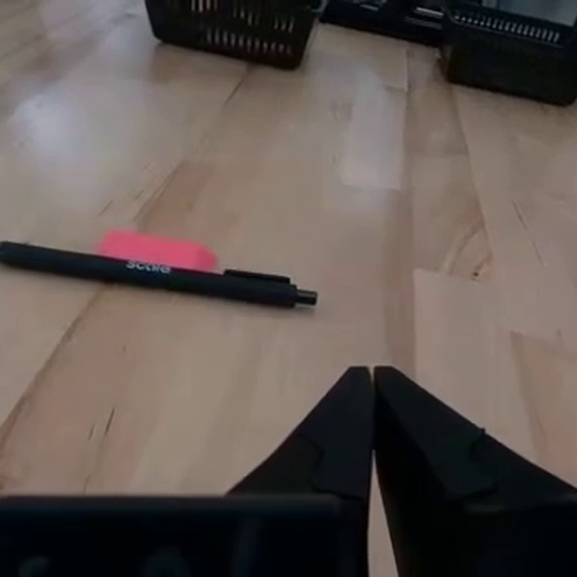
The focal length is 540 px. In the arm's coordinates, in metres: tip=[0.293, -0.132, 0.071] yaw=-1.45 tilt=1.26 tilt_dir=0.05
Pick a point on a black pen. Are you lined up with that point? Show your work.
Black pen: at (144, 275)
Going straight down, the gripper lands at: (303, 574)
Gap right in the picture ≈ -0.077 m
Gap up in the picture ≈ 0.115 m
Picture right, in the arm's axes = (cos(yaw), sin(yaw)) = (cos(-1.45), sin(-1.45)) = (0.121, -0.993)
Picture up, in the arm's axes = (-sin(yaw), cos(yaw)) = (0.993, 0.121)
Move = gap right × picture right + gap up × picture up = -0.077 × (0.121, -0.993) + 0.115 × (0.993, 0.121) = (0.105, 0.090) m
New position = tip + move = (0.293, -0.132) + (0.105, 0.090) = (0.398, -0.042) m
Length of the move = √(0.105² + 0.090²) = 0.138 m
Lined up (within 0.02 m)? 0.138 ≥ 0.02, so no
